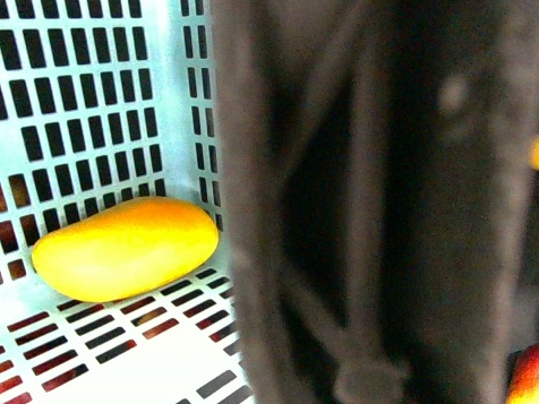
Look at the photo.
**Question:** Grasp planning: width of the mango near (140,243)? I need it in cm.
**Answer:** About 5.7 cm across.

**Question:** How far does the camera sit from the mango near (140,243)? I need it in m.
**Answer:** The mango near (140,243) sits about 0.280 m away.

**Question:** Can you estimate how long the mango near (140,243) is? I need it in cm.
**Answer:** Maybe 10.6 cm.

